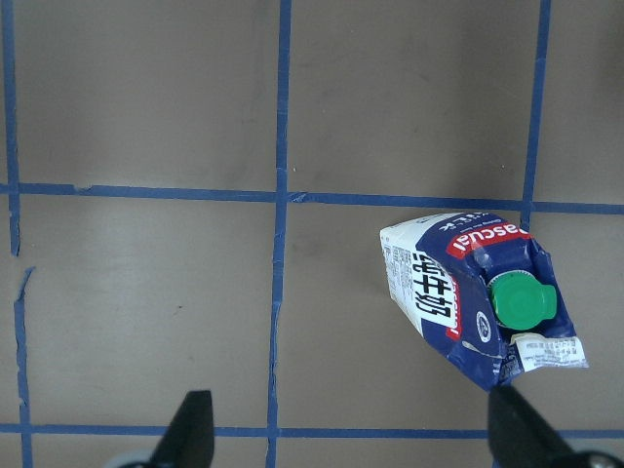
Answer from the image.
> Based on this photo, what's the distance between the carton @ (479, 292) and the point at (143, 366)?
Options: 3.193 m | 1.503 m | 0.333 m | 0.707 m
0.333 m
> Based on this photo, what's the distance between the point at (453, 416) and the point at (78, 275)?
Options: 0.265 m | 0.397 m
0.397 m
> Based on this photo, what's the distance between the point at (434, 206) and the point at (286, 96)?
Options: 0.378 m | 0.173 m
0.173 m
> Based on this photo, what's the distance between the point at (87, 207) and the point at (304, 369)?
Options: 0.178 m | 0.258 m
0.258 m
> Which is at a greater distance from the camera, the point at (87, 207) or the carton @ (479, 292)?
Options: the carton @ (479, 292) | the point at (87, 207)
the point at (87, 207)
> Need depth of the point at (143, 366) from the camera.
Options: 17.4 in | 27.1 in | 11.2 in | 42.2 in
17.4 in
